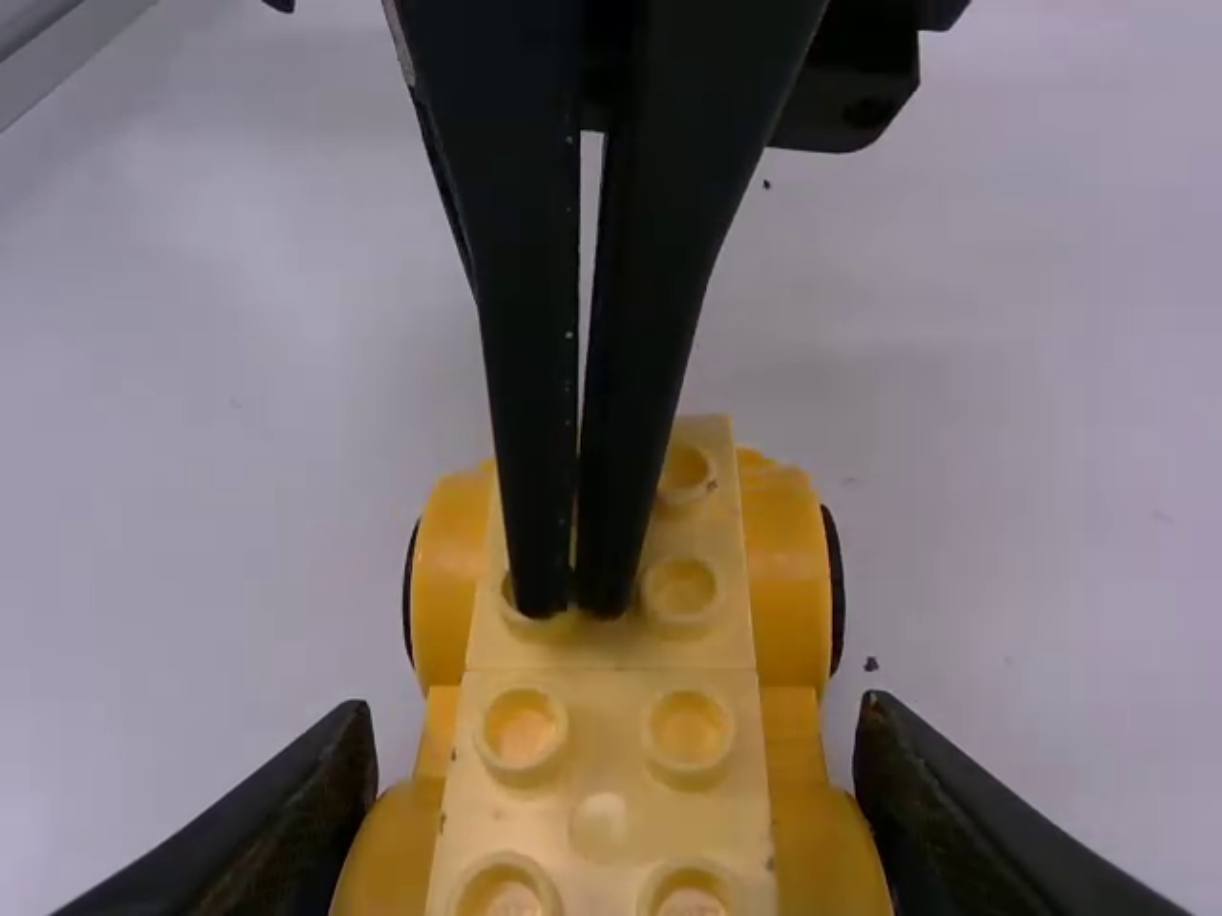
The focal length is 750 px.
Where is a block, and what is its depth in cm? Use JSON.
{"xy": [608, 791], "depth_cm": 7.0}
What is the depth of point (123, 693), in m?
0.12
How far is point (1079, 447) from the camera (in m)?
0.15
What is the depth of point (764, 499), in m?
0.10
